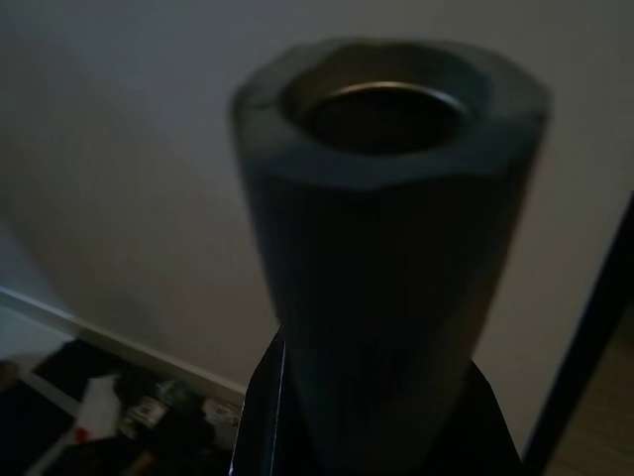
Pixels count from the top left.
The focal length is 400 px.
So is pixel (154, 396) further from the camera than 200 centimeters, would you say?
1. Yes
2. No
2.
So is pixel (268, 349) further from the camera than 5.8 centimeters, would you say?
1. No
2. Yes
2.
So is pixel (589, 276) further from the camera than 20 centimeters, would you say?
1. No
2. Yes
2.
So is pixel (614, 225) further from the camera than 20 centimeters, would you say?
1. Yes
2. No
1.
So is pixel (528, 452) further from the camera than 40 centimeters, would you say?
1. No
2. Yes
2.
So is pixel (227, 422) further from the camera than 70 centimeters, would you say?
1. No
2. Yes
2.
